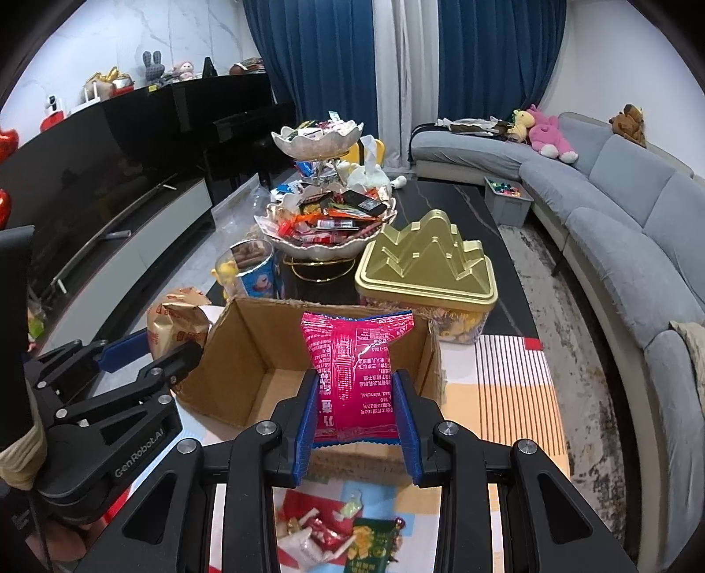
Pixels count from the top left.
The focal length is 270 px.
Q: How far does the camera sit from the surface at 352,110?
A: 1.97 metres
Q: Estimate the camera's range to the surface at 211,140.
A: 1.23 metres
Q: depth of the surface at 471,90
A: 1.68 metres
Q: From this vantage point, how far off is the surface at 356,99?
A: 1.89 metres
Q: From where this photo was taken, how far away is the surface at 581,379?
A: 0.70 metres
